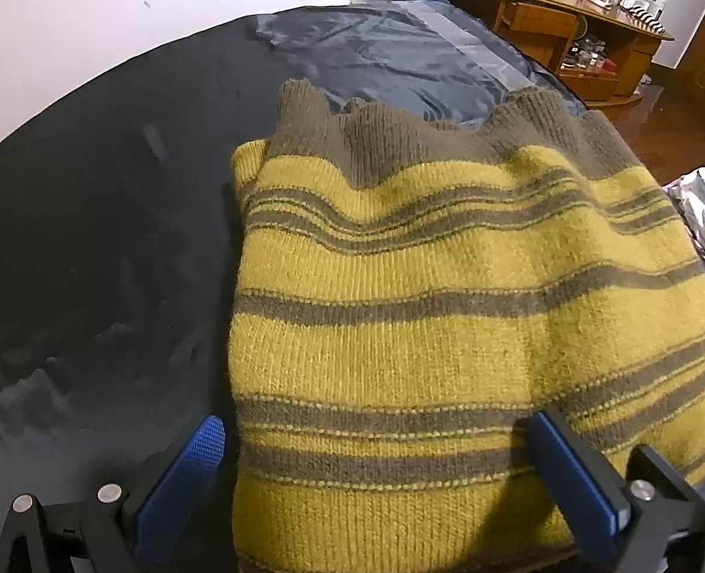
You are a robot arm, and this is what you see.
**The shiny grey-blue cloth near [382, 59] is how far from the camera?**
30.8cm.

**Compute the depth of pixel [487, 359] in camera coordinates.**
12.0cm.

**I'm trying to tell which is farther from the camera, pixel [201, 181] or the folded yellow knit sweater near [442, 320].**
Pixel [201, 181].

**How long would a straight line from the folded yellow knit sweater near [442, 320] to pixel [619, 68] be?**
236.1cm.

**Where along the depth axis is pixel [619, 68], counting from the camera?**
141.9cm.

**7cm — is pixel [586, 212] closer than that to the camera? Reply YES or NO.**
NO.

